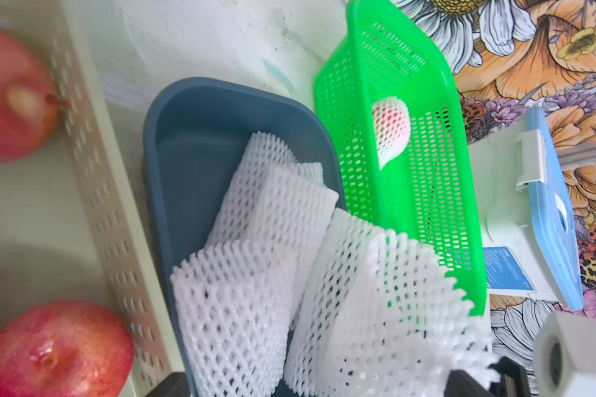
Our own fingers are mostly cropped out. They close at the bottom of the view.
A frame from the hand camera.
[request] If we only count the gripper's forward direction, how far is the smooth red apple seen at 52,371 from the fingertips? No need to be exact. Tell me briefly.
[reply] Estimated 26 mm.
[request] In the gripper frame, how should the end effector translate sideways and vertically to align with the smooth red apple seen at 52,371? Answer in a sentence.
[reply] The in-plane displacement from the gripper axis to the smooth red apple seen at 52,371 amounts to 126 mm to the left and 25 mm down.
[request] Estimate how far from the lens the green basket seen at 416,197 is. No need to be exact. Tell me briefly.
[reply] About 477 mm from the camera.
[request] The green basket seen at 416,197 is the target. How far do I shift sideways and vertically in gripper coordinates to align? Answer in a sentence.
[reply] To center the green basket seen at 416,197 on the tool axis, the gripper moves 164 mm to the right and 78 mm down.
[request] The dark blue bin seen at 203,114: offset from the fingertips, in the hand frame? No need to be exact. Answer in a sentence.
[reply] It's 91 mm to the left, 66 mm up and 169 mm forward.
